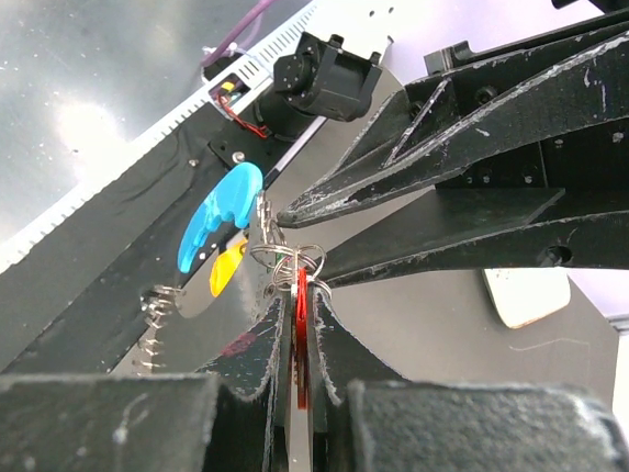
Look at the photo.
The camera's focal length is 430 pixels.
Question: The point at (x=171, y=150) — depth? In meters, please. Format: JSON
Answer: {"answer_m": 0.437}

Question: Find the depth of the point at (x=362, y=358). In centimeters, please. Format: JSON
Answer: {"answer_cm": 8.8}

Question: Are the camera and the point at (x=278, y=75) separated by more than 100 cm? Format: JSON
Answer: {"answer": false}

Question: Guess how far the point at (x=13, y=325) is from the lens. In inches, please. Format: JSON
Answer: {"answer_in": 12.8}

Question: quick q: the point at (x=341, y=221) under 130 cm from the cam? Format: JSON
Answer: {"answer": true}

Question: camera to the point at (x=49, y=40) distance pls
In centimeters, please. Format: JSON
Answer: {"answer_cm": 40.3}

